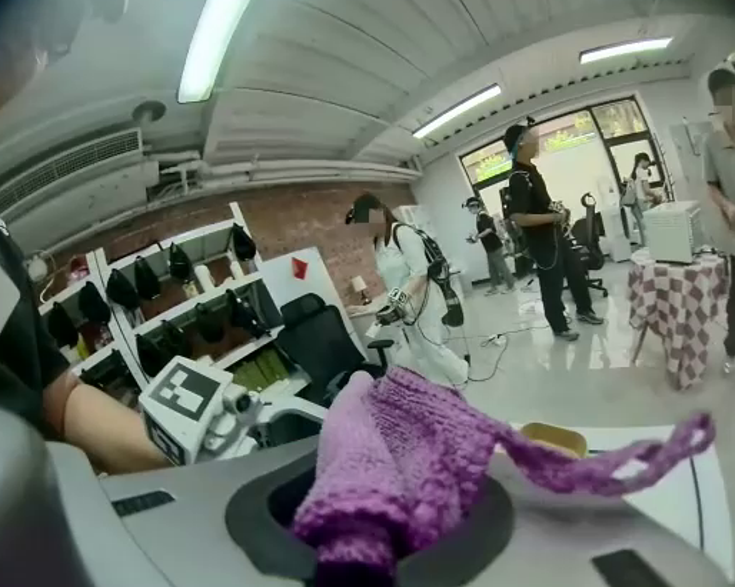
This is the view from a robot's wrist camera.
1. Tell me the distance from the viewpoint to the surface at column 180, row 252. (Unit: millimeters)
1205 mm
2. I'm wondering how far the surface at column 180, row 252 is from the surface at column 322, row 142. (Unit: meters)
2.537 m
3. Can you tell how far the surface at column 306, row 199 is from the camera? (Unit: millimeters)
2972 mm
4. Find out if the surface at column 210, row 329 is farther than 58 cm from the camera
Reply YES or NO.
YES
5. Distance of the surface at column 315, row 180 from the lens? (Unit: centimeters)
295.6 cm
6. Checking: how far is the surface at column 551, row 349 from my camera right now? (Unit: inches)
63.0 in
